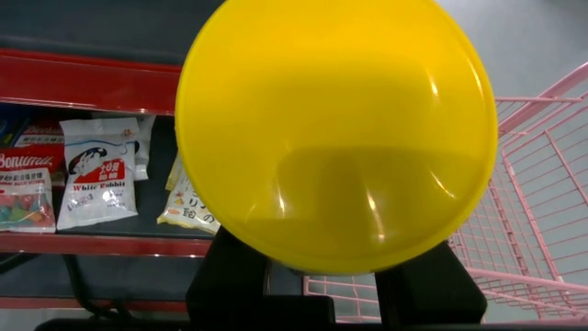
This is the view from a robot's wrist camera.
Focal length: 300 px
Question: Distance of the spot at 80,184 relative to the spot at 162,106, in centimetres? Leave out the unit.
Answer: 46.0

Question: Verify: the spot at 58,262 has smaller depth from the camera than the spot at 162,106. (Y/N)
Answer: N

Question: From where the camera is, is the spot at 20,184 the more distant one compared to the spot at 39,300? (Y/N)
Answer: N

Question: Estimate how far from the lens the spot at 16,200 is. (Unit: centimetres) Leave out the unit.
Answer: 55.1

